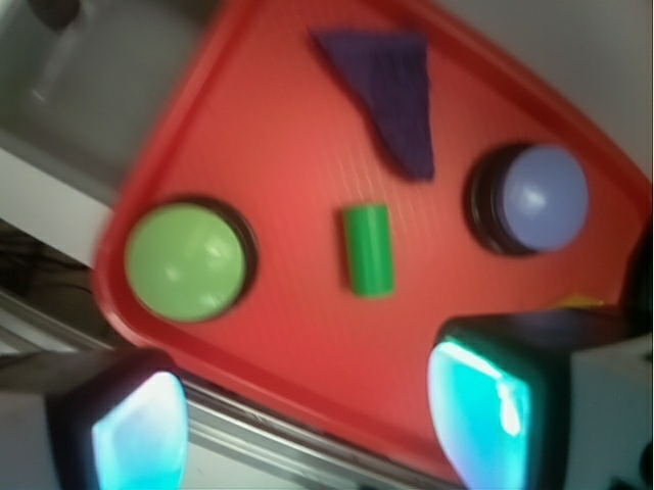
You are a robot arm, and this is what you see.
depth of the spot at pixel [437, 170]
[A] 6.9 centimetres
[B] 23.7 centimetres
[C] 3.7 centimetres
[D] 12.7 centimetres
B
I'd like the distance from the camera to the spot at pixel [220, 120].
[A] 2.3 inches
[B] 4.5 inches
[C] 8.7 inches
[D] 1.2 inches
C
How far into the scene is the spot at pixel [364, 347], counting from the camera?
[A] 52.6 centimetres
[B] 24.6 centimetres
B
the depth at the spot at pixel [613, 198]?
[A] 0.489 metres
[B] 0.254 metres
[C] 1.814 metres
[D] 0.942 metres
B
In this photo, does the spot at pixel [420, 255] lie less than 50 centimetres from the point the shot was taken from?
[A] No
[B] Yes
B
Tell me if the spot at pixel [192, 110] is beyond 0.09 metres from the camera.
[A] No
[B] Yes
B
